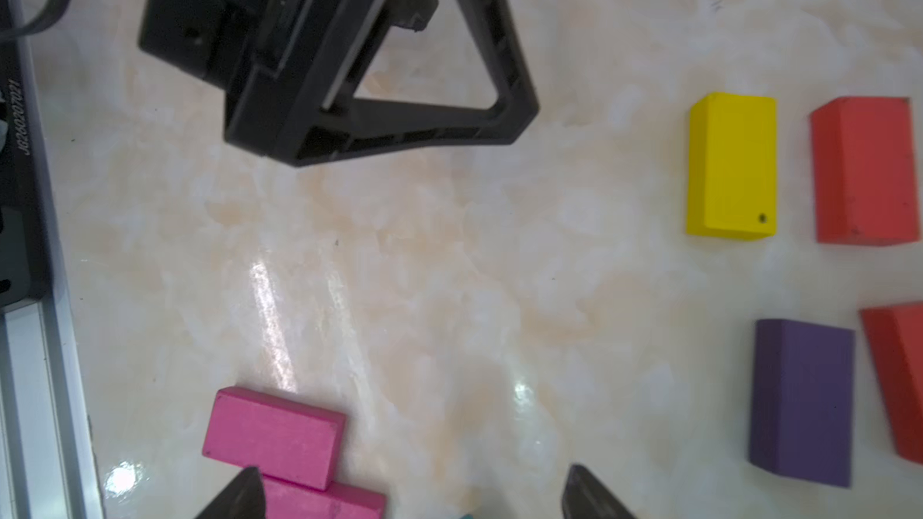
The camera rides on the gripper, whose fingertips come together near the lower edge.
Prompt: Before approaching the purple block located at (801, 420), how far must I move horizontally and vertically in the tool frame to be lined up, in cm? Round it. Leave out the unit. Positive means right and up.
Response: 16, -4

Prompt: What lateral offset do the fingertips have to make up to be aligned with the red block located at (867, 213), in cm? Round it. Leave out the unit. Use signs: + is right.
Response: 20

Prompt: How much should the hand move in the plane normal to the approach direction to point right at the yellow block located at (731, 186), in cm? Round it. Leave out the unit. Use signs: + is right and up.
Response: 14, 4

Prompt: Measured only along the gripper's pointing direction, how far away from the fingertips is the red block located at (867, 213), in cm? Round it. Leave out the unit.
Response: 11

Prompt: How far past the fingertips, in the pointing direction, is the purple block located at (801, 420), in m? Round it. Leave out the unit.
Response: 0.06

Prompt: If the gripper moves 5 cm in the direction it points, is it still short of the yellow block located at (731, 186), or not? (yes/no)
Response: yes

